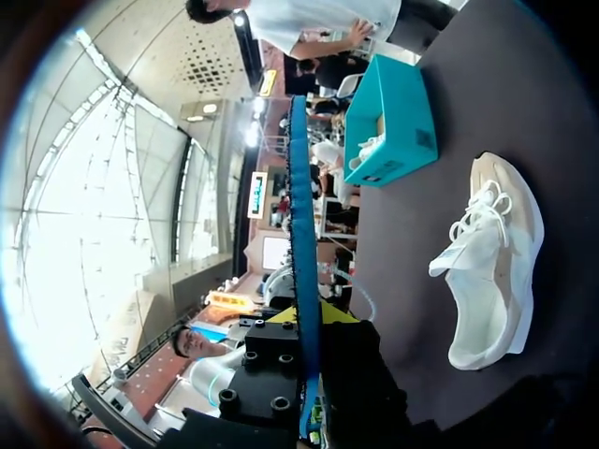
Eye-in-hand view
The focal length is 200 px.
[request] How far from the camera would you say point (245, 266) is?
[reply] It's 7.17 meters away.
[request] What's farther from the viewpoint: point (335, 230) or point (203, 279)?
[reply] Point (203, 279).
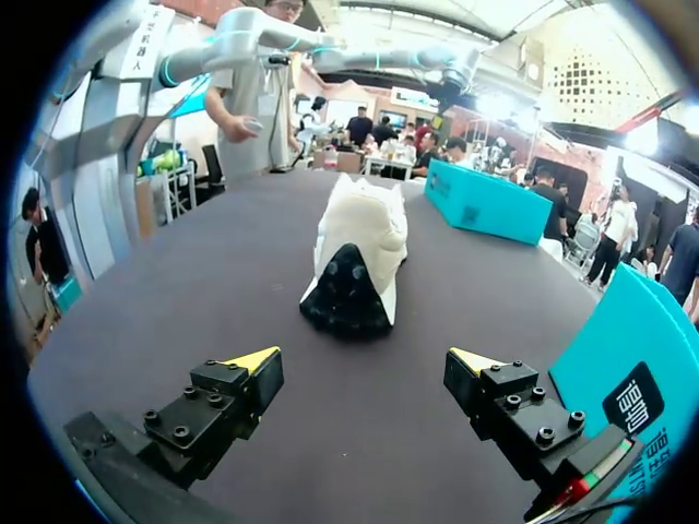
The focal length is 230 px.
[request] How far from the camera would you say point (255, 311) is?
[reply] It's 0.21 meters away.
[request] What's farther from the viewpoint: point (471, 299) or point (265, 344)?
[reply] Point (471, 299).
